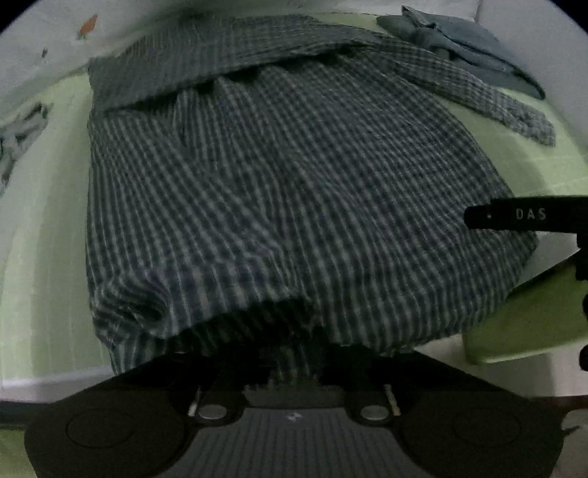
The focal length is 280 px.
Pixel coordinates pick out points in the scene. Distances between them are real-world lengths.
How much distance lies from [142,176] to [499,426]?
0.265 metres

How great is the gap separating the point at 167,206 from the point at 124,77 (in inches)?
11.31

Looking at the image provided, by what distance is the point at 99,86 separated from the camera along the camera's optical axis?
0.250 meters

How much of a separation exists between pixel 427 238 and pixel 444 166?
0.346 feet

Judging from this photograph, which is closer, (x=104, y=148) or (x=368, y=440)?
(x=368, y=440)

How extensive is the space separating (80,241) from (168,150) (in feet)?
0.413

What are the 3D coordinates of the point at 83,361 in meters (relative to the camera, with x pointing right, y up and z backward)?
(-0.175, -0.076, -0.169)

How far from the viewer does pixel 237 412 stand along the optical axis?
61mm

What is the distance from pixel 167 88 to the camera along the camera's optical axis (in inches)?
9.94

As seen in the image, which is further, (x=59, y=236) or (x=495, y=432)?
(x=59, y=236)

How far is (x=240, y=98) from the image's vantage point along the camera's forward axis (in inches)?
10.15

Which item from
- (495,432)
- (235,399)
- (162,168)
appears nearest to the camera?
(495,432)

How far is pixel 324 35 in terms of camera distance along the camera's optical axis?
0.992 ft

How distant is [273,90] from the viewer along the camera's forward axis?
0.889ft

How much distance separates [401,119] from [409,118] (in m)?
0.013

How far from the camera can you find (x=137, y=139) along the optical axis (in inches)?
8.89

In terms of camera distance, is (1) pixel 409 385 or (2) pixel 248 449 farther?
(1) pixel 409 385

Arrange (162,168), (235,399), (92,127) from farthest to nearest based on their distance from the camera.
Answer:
(92,127), (162,168), (235,399)

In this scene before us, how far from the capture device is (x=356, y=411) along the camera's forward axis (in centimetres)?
6.1

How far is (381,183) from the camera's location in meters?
0.226

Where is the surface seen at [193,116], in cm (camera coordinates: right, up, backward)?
(-11.0, 16.5, -24.9)

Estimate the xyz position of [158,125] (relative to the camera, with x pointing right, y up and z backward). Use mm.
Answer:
(-144, 153, -237)
